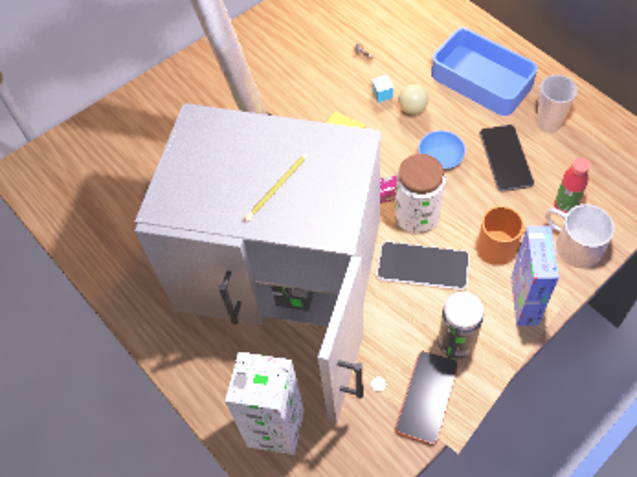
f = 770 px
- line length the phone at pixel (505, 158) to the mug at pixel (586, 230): 0.2 metres
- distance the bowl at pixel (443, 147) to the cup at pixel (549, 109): 0.2 metres
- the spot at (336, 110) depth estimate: 1.5 metres
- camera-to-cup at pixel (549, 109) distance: 1.4 metres
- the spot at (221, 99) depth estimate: 1.6 metres
